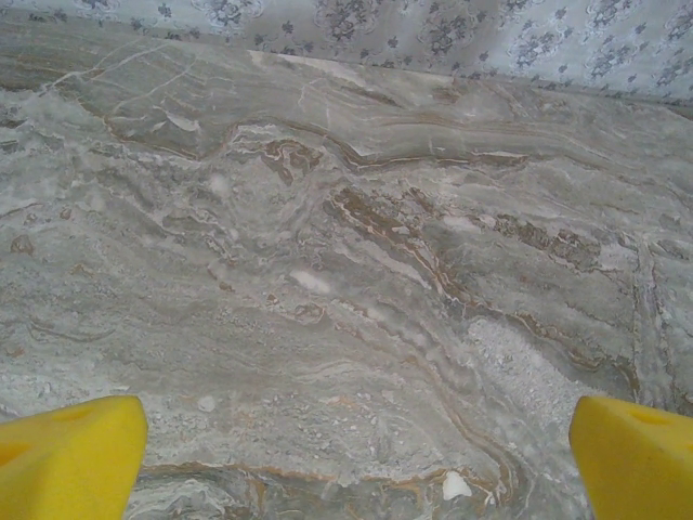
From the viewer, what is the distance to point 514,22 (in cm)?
46.4

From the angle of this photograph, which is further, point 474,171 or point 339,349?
point 474,171

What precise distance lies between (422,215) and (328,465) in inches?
8.84

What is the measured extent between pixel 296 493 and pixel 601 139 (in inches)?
20.31

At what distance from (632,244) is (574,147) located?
0.424ft

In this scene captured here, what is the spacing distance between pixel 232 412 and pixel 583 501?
0.27 m

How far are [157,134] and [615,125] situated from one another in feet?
1.76

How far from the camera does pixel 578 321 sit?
0.39 meters

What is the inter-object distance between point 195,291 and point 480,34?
0.41m

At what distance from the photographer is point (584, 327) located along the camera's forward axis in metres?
0.38

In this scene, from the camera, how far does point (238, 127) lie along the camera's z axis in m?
0.38

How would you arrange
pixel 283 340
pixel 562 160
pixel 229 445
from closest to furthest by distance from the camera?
pixel 229 445
pixel 283 340
pixel 562 160

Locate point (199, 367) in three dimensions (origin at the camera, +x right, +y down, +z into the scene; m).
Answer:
(-0.102, 0.072, 0.285)

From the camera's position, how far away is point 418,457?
0.976 ft

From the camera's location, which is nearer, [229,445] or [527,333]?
[229,445]

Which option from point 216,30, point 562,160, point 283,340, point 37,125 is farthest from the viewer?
point 562,160

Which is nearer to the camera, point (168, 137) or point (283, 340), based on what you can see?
point (283, 340)

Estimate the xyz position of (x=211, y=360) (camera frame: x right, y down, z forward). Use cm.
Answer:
(-9.6, 6.8, 29.0)

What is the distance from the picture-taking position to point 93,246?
30.1cm

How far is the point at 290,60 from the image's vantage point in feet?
1.42

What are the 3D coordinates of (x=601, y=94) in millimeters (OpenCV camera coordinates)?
(350, -232, 589)

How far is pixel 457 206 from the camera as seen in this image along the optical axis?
0.41 meters

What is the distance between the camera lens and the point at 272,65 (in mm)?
424
